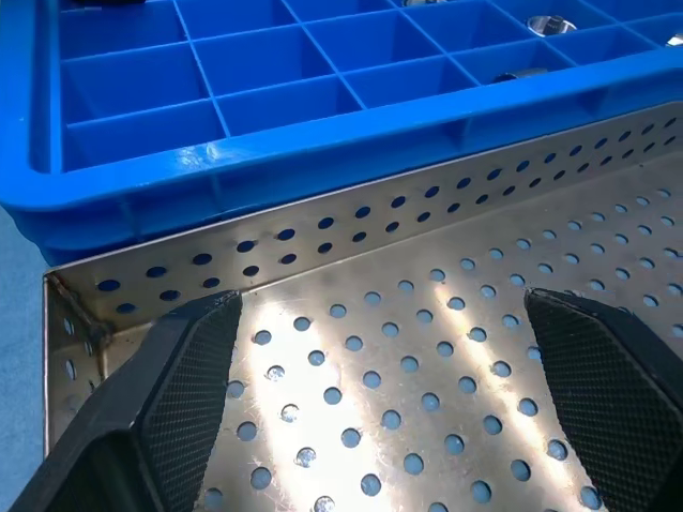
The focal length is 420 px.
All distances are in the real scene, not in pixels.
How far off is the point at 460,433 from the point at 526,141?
0.121 meters

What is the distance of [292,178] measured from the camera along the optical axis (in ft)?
0.500

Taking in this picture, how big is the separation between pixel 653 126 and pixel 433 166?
0.136 metres

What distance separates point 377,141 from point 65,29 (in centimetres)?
18.8

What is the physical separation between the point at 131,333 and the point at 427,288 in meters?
0.123

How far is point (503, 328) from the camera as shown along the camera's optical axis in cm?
17.5

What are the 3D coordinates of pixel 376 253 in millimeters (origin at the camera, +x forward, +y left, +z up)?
(193, -16, 1)

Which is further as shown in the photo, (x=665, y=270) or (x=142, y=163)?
(x=665, y=270)

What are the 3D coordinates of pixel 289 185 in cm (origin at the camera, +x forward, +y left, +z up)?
(15.4, 1.9, 2.6)

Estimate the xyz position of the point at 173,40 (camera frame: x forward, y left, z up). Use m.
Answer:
(0.243, 0.098, 0.127)

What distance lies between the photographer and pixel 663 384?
0.202 feet

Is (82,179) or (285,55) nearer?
(82,179)

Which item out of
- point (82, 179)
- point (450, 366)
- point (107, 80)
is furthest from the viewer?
point (107, 80)

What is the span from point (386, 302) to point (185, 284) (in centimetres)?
8.1

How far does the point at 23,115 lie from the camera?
0.459 feet

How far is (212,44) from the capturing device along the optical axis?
0.689ft

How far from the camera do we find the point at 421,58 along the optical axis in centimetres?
20.7

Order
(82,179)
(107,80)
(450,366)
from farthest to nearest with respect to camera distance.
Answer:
(107,80) → (450,366) → (82,179)

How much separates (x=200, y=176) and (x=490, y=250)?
0.445 feet

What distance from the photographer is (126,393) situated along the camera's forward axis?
60mm

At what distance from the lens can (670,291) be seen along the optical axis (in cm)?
19.1

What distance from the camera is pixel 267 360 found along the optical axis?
0.527 ft

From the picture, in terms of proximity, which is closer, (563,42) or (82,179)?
(82,179)
